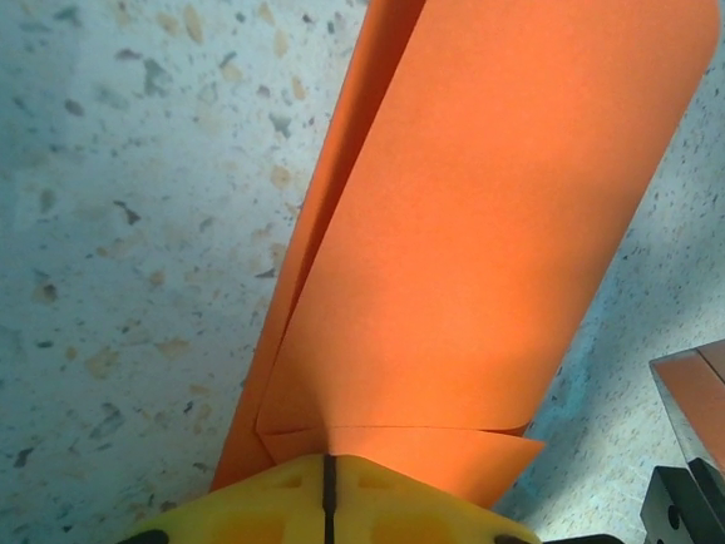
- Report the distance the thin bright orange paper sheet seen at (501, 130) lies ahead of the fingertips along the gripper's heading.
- Looks like 2.5cm.
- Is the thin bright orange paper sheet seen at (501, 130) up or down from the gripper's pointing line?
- It's up in the gripper's frame.
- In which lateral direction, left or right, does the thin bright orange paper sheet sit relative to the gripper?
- Right.
